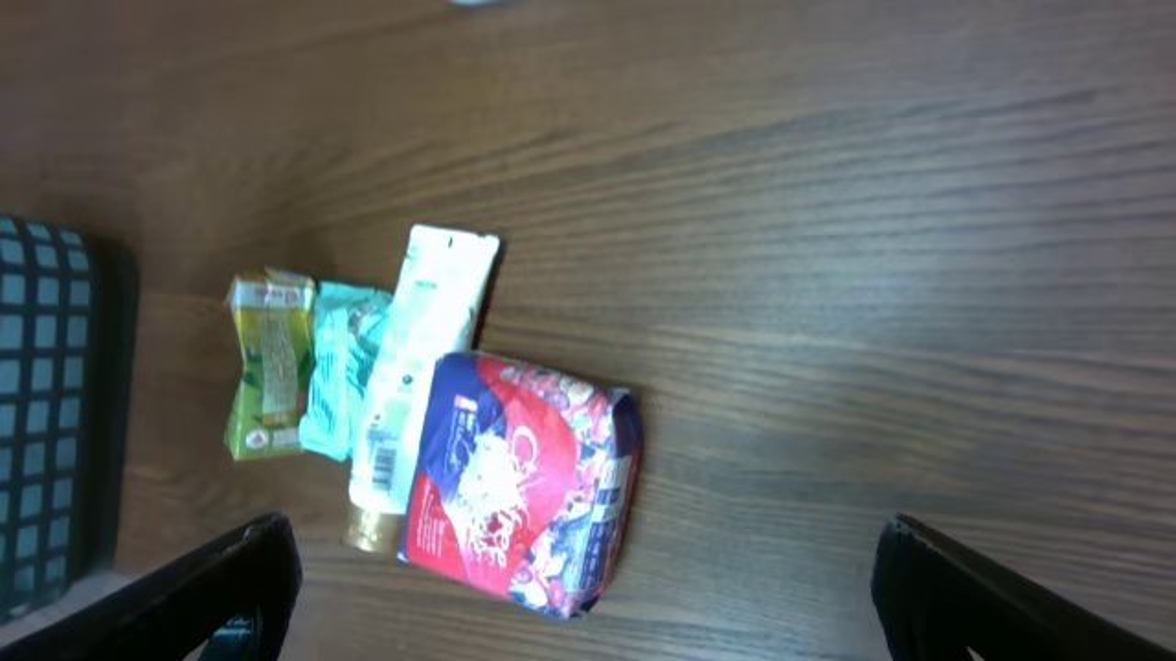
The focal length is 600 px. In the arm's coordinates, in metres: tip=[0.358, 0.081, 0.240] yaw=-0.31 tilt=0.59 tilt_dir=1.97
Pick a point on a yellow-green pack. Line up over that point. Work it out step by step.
Yellow-green pack: pixel (271, 296)
Where the gripper would land: (767, 394)
Error right in the picture ≈ -0.332 m
Error up in the picture ≈ 0.056 m
Picture right, in the arm's axes = (cos(yaw), sin(yaw)) = (cos(-0.31), sin(-0.31)) = (0.952, -0.305)
Picture up, in the arm's axes = (-sin(yaw), cos(yaw)) = (0.305, 0.952)
Move = error right × picture right + error up × picture up = -0.332 × (0.952, -0.305) + 0.056 × (0.305, 0.952) = (-0.299, 0.155) m
New position = tip + move = (0.358, 0.081) + (-0.299, 0.155) = (0.059, 0.236) m
Distance to move = √((-0.299)² + 0.155²) = 0.337 m
Lined up before the move (within 0.02 m)? 0.337 ≥ 0.02, so no
